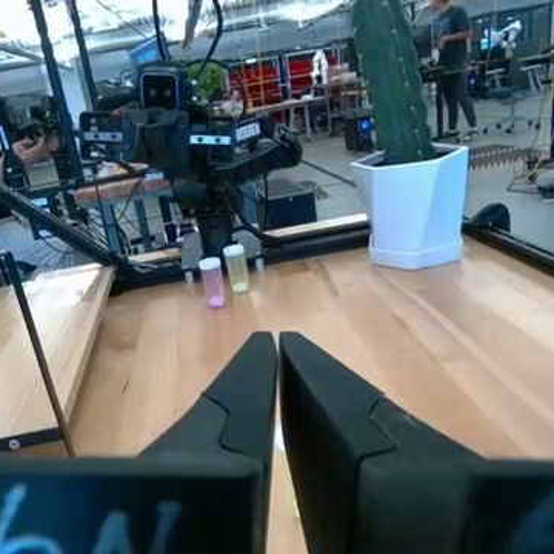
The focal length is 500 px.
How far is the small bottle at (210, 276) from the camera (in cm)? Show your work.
Real size ~ 6.6 cm
Edge pixels: (208, 257), (215, 307)
Size in the image = sqrt((215 - 208)**2 + (307 - 257)**2) = 50 px
Depth = focal length * real size / size in the image = 500 * 6.6 / 50 = 66.0 cm
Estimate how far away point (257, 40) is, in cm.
423.2
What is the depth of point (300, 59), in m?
4.386
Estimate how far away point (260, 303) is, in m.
0.630
